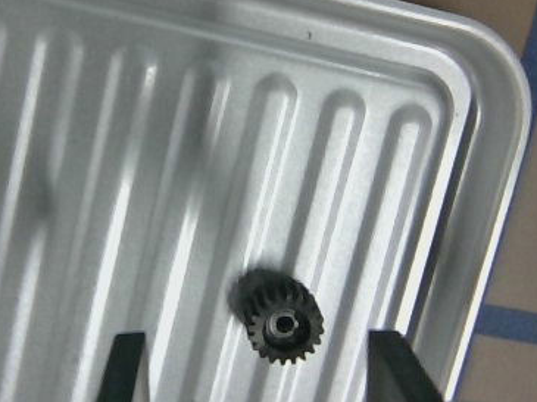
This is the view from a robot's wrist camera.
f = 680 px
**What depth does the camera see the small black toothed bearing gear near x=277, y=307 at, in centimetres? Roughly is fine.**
19 cm.

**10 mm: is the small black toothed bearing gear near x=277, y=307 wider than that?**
Yes.

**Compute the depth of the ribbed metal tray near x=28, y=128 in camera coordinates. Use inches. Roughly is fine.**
7 in.

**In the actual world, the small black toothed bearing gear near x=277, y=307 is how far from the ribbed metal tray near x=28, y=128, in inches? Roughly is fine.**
3 in.

